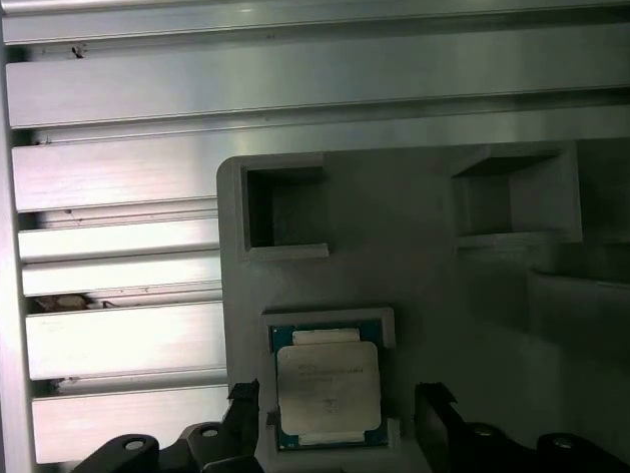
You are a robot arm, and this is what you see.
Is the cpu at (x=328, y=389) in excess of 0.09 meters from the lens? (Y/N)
Y.

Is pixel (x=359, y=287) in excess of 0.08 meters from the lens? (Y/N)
Y.

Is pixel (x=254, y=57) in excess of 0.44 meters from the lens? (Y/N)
N.

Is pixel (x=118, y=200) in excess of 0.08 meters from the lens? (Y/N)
Y.

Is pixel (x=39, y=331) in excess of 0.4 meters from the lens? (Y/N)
N.

